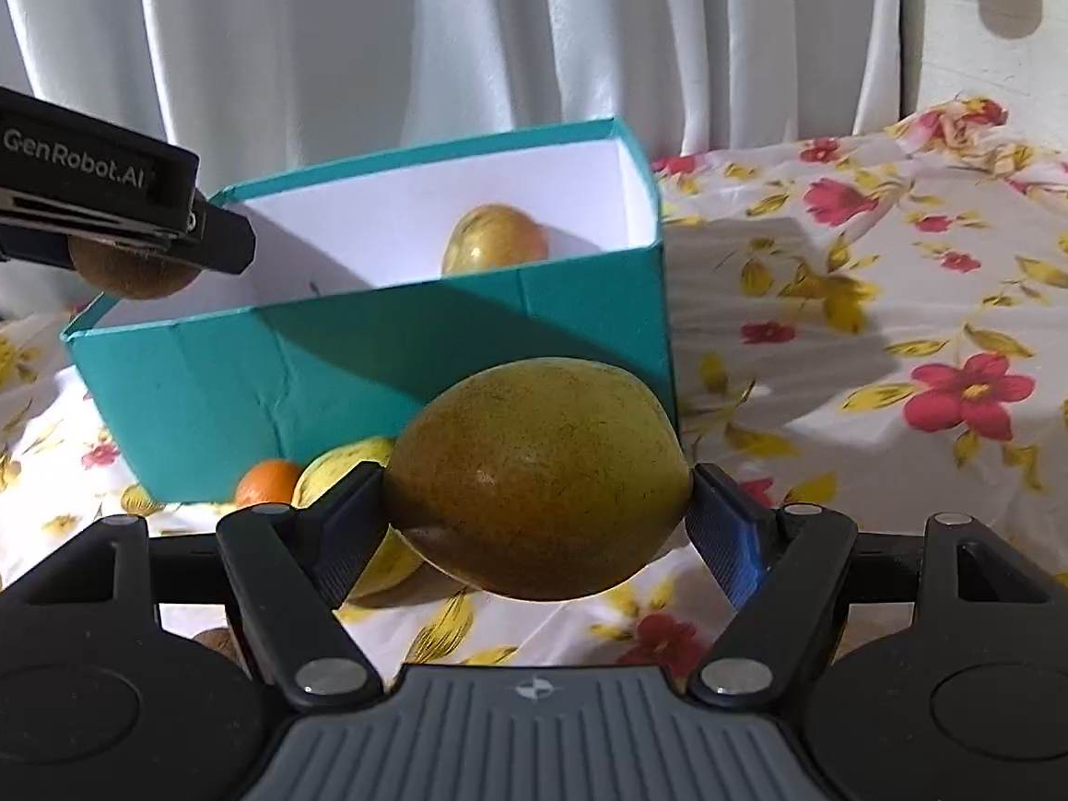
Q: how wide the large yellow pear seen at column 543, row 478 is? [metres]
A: The width across the large yellow pear seen at column 543, row 478 works out to 0.054 metres.
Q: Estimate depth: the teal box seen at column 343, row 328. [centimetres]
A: In this image, the depth of the teal box seen at column 343, row 328 is roughly 26.4 centimetres.
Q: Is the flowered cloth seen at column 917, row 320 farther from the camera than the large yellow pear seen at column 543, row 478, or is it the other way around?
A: Between the flowered cloth seen at column 917, row 320 and the large yellow pear seen at column 543, row 478, the one lying at greater depth is the flowered cloth.
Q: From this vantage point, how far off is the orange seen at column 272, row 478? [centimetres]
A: The range from the camera to the orange seen at column 272, row 478 is 27.9 centimetres.
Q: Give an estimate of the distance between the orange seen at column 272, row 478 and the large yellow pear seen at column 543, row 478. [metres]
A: Measured point to point, the orange seen at column 272, row 478 and the large yellow pear seen at column 543, row 478 are 0.209 metres apart.
